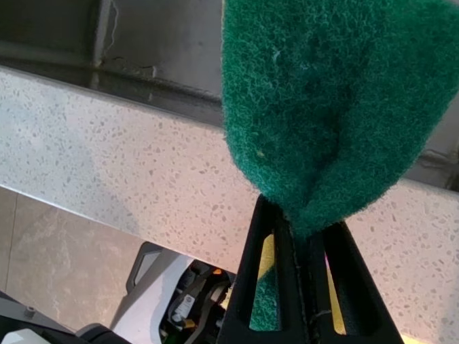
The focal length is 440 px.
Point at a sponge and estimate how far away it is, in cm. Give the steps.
Location: (333, 89)
Edges: (222, 106), (449, 106)
Size in pixels = 449 - 222 = 227 px
True size: about 5.1 cm
Distance = focal length * true size / size in pixels = 440 * 5.1 / 227 = 9.9 cm
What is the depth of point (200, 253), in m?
0.34
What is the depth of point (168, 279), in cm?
111.8
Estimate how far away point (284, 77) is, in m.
0.10
